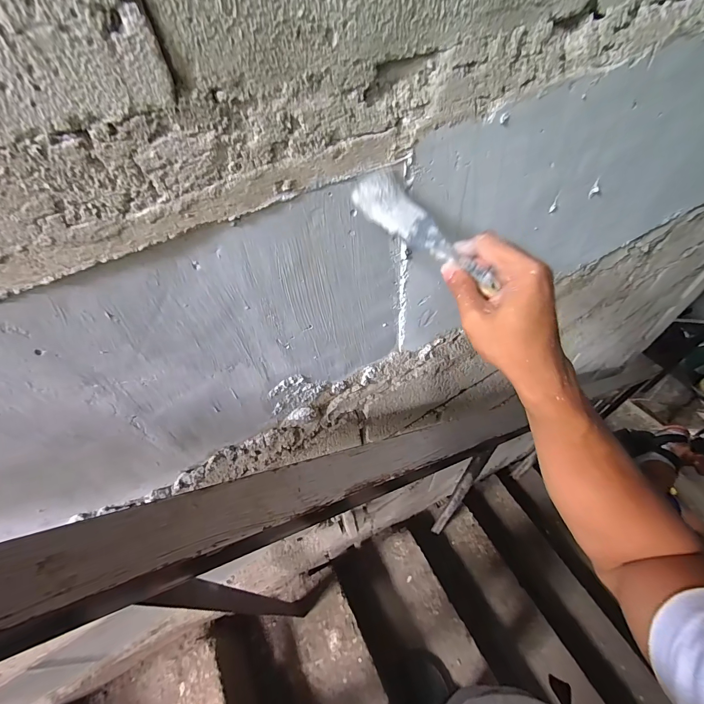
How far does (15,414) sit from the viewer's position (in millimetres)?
294

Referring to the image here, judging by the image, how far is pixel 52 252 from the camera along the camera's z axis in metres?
0.230

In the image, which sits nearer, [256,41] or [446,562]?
[256,41]

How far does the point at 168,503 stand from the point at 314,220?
10.29 inches

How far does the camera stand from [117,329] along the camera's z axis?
292 mm

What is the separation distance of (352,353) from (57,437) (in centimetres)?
32.8

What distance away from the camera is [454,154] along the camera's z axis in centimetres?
34.3

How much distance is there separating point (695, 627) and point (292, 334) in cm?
39.4

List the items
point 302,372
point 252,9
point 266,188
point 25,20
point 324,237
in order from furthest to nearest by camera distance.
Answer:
point 302,372 → point 324,237 → point 266,188 → point 252,9 → point 25,20

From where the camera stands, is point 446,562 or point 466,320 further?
point 446,562

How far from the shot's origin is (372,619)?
1.171 meters

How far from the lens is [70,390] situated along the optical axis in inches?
12.00

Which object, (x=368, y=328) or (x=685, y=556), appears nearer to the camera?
(x=685, y=556)

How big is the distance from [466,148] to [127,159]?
295 millimetres

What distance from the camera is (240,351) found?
1.239ft

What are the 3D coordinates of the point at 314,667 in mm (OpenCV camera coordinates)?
(-102, 852, 939)

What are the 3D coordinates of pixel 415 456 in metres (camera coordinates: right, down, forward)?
(0.079, 0.130, 0.435)

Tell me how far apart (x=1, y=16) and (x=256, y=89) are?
126 millimetres

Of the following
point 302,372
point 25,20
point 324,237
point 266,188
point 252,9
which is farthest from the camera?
point 302,372

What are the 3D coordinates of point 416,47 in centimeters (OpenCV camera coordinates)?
(5.1, -24.1, 27.5)

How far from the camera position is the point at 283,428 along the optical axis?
1.655 ft

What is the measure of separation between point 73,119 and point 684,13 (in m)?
0.605

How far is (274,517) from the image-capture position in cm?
29.3
